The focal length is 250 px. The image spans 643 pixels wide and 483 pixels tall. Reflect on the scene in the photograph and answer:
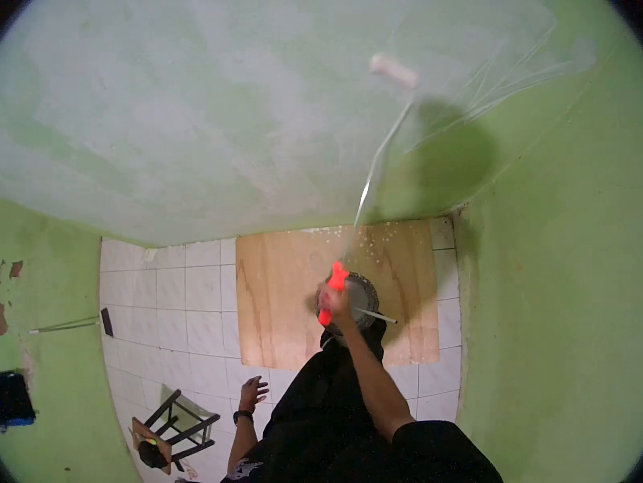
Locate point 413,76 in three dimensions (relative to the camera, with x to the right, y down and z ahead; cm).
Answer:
(18.5, -33.6, 39.6)

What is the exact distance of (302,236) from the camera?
1531mm

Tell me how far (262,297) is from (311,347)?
421 millimetres

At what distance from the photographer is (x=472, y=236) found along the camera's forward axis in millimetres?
1156

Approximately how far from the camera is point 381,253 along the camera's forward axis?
142.6cm

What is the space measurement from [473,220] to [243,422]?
1335 millimetres

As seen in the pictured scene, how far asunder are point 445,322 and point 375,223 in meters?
0.74

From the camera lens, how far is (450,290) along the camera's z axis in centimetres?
132.4

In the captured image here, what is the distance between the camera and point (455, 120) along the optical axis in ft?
1.83

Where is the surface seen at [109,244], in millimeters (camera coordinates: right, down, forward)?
(-2019, 8, 1719)

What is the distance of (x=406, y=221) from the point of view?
1.45 meters

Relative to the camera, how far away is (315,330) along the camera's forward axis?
4.450ft

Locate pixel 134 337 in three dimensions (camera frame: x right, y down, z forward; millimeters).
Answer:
(-1586, 791, 1546)

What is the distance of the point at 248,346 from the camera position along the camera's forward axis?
55.67 inches

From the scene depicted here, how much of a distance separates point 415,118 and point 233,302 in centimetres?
140.0

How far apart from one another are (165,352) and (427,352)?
184.9 centimetres

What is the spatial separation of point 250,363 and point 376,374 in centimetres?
122.1

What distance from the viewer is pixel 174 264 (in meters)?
1.58
